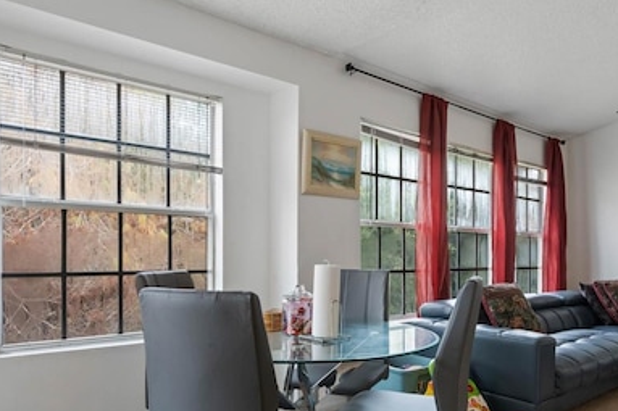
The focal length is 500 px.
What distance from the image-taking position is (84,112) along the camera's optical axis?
277cm

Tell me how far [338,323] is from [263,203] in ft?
4.81

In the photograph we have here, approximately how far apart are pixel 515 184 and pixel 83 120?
3926 mm

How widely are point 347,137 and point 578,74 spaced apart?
6.94 feet

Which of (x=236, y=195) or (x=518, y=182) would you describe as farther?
(x=518, y=182)

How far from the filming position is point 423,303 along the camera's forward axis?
12.8 feet

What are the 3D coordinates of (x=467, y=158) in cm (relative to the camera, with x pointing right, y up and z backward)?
(149, 43, -469)

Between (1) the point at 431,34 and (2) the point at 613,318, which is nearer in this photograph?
(1) the point at 431,34

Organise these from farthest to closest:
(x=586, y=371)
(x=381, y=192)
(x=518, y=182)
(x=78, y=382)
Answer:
(x=518, y=182) > (x=381, y=192) > (x=586, y=371) > (x=78, y=382)

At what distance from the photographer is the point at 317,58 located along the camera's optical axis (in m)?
3.46

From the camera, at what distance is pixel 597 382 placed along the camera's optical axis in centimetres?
314

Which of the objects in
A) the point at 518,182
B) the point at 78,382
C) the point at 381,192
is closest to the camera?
the point at 78,382

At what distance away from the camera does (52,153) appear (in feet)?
8.73

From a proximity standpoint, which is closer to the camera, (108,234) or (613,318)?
(108,234)

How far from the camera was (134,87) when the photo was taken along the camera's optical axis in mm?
2961

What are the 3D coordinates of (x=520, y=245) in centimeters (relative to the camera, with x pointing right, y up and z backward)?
(230, -45, -529)

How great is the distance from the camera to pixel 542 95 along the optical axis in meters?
4.50

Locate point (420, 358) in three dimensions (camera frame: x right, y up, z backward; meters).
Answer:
(0.79, -1.09, -3.40)

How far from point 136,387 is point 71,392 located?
34cm

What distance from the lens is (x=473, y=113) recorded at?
15.3 feet

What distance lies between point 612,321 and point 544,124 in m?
2.12

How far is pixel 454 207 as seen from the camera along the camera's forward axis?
4518 mm

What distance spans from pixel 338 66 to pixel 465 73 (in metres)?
1.09
